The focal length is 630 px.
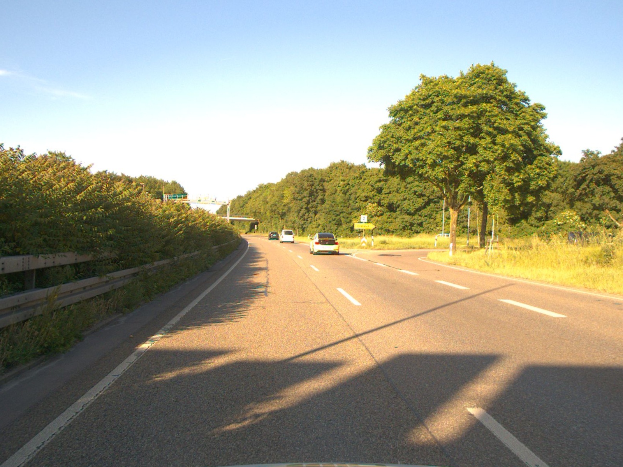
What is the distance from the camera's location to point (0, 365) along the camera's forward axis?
6476 millimetres

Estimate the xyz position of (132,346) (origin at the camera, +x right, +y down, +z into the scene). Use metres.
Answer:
(-2.42, 1.46, 8.48)

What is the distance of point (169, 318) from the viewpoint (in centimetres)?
1127

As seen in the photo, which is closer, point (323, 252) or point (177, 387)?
point (177, 387)

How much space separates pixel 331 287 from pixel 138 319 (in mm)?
8242

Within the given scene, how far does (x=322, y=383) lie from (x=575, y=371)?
302 centimetres

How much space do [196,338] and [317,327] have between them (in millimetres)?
2147

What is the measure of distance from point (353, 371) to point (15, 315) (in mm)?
3935

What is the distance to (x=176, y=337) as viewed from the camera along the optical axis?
9322 mm

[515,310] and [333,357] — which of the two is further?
[515,310]

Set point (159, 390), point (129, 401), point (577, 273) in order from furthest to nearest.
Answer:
point (577, 273) → point (159, 390) → point (129, 401)

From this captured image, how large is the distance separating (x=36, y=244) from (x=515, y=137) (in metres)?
39.2

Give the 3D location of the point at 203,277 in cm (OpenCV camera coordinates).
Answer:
(-378, 146, 2197)

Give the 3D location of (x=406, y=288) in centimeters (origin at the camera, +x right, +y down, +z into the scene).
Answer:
(274, 150, 1823)

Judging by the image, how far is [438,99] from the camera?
44292 mm

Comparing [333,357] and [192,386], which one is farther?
[333,357]

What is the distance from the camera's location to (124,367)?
7263 millimetres

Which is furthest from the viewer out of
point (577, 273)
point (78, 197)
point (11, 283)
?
point (577, 273)

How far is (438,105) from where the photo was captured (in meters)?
42.8

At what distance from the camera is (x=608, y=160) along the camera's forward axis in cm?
6767

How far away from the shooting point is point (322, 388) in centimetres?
648

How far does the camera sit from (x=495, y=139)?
134 feet

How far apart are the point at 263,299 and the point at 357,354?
6.63m
